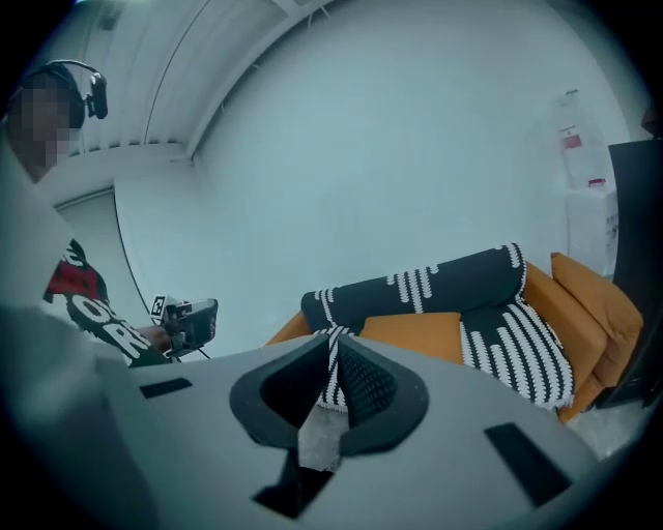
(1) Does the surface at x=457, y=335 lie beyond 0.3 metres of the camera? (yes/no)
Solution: yes
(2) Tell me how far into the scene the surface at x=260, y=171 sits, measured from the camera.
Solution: 106.5 centimetres
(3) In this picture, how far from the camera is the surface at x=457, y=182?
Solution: 60.5 centimetres
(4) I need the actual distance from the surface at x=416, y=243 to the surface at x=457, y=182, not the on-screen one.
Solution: 38.4 centimetres
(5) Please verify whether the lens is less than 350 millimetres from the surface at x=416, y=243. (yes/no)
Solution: no
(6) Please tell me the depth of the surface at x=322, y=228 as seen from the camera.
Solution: 102.0 centimetres
